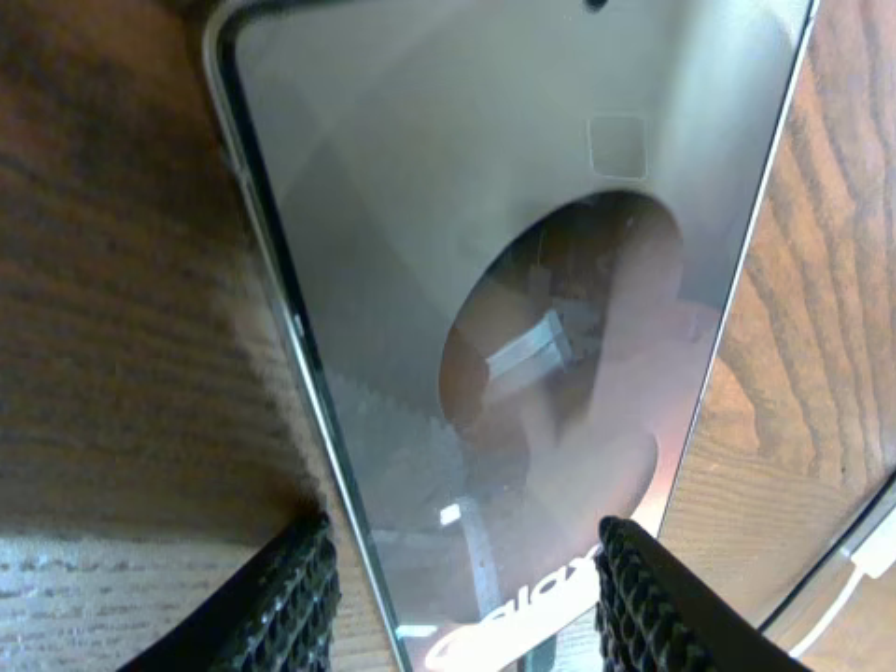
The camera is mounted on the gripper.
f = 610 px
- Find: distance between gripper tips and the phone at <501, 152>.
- About 6.1 cm.
